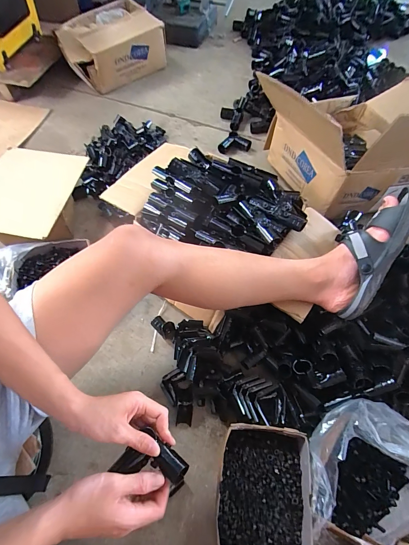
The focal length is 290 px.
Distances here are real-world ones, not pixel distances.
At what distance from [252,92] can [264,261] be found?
83.9 centimetres

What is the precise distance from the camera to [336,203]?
769 mm

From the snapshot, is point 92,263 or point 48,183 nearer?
point 92,263

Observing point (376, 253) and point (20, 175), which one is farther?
point (20, 175)

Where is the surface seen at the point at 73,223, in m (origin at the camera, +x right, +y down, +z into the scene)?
(-0.390, -0.134, 0.857)

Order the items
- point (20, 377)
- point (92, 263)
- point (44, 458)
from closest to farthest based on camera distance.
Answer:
1. point (20, 377)
2. point (92, 263)
3. point (44, 458)

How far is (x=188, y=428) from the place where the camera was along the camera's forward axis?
22.05 inches

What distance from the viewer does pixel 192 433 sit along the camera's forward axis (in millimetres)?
556

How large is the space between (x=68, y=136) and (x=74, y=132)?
27 mm

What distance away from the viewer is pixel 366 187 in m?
0.750

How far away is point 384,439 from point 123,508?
433mm

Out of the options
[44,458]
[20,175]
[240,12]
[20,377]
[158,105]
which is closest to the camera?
[20,377]

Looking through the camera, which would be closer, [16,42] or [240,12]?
[16,42]

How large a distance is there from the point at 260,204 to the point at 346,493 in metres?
0.601

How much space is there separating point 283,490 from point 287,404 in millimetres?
153

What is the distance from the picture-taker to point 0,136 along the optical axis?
1132mm

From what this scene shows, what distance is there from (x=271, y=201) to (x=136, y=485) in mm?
596

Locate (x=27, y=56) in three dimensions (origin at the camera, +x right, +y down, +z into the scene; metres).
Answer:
(-0.731, -0.865, 1.291)

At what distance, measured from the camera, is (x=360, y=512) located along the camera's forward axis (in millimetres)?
478

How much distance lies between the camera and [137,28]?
1252 millimetres

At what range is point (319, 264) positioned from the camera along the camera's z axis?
559mm

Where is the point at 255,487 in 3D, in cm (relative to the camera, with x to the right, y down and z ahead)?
(9.3, 39.6, 47.4)

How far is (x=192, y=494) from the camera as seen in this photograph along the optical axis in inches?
19.49
